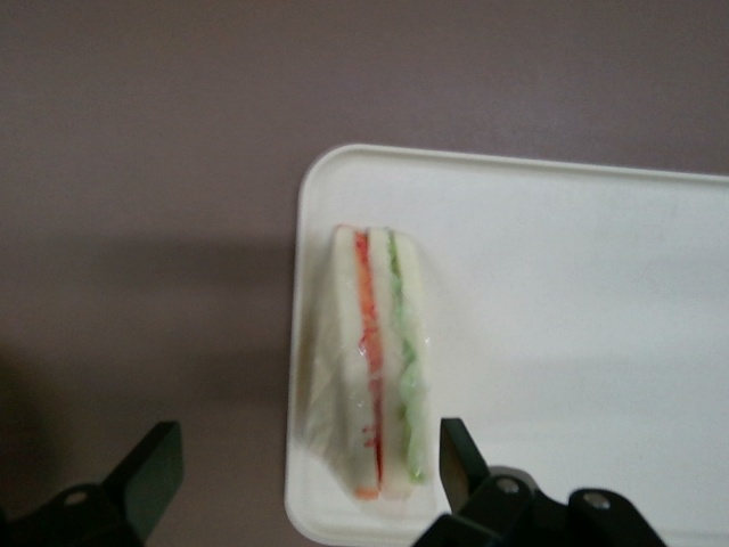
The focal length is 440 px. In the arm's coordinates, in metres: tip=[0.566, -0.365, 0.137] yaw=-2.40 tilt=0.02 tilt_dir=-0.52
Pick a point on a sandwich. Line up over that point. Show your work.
Sandwich: at (379, 376)
Spot straight below the gripper: (345, 355)
Gap right in the picture: about 0.018 m
Gap up in the picture: about -0.010 m
Picture right, in the arm's axes = (cos(yaw), sin(yaw)) = (cos(-2.40), sin(-2.40)) = (-0.737, -0.675)
Picture up, in the arm's axes = (-sin(yaw), cos(yaw)) = (0.675, -0.737)
Move = gap right * picture right + gap up * picture up = 0.018 * (-0.737, -0.675) + (-0.010) * (0.675, -0.737) = (-0.020, -0.005) m
Goal = tip + move = (0.566, -0.365) + (-0.020, -0.005) = (0.546, -0.370) m
Length of the move = sqrt((-0.020)^2 + (-0.005)^2) = 0.021 m
Lined up before moving (within 0.02 m)? 0.021 >= 0.02, so no
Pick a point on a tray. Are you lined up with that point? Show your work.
Tray: at (568, 308)
Spot straight below the gripper: (345, 355)
Gap right in the picture: about 0.144 m
Gap up in the picture: about 0.014 m
Picture right, in the arm's axes = (cos(yaw), sin(yaw)) = (cos(-2.40), sin(-2.40)) = (-0.737, -0.675)
Picture up, in the arm's axes = (-sin(yaw), cos(yaw)) = (0.675, -0.737)
Move = gap right * picture right + gap up * picture up = 0.144 * (-0.737, -0.675) + 0.014 * (0.675, -0.737) = (-0.097, -0.108) m
Goal = tip + move = (0.566, -0.365) + (-0.097, -0.108) = (0.469, -0.473) m
Length of the move = sqrt((-0.097)^2 + (-0.108)^2) = 0.145 m
Lined up (within 0.02 m)? 0.145 >= 0.02, so no
